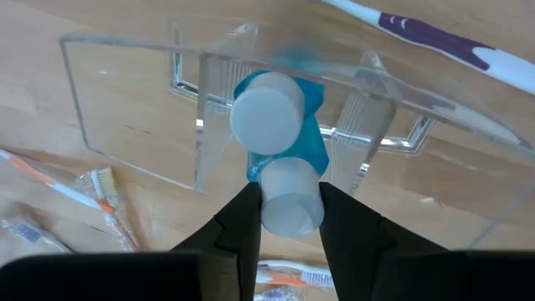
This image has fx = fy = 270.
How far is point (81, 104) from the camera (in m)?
0.218
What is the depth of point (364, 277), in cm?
6.6
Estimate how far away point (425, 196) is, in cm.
19.7
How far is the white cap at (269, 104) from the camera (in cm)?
8.6
